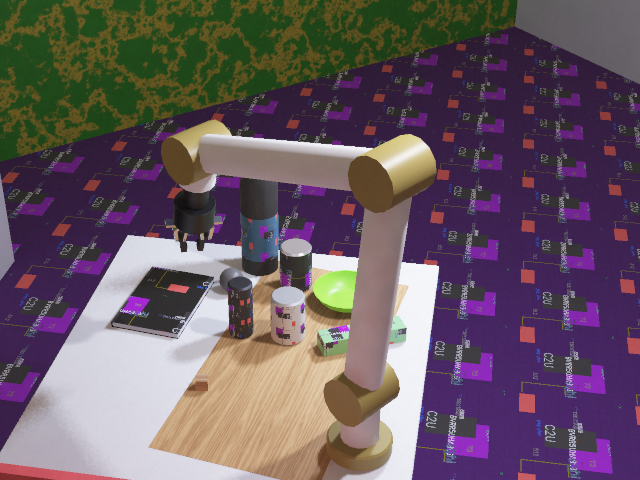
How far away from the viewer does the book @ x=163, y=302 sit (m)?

2.49

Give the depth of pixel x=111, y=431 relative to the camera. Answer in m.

2.14

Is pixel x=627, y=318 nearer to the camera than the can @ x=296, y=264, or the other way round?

can @ x=296, y=264

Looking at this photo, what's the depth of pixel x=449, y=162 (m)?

4.94

